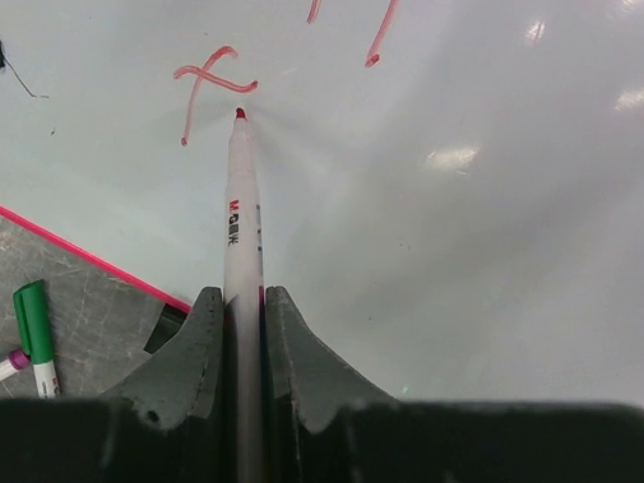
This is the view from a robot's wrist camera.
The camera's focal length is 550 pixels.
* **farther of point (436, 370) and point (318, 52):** point (436, 370)
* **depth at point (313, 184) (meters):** 0.202
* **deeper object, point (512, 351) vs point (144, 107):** point (512, 351)
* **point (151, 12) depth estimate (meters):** 0.170
